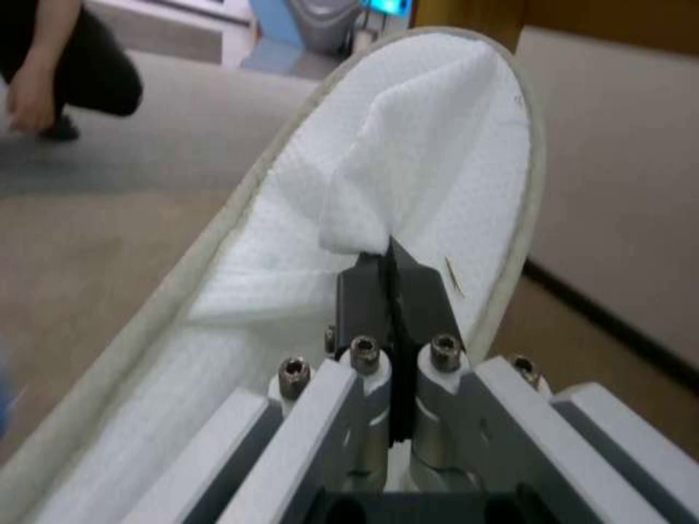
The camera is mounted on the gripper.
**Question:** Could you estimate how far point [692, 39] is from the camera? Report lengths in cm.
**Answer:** 70.4 centimetres

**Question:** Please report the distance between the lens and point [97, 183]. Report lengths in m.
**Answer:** 1.004 metres

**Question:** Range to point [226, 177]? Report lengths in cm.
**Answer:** 123.3 centimetres

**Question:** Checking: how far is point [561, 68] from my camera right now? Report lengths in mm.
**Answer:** 1080 millimetres

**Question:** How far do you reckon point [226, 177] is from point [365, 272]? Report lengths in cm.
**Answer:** 121.4 centimetres

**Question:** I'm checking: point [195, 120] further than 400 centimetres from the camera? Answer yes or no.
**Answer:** no

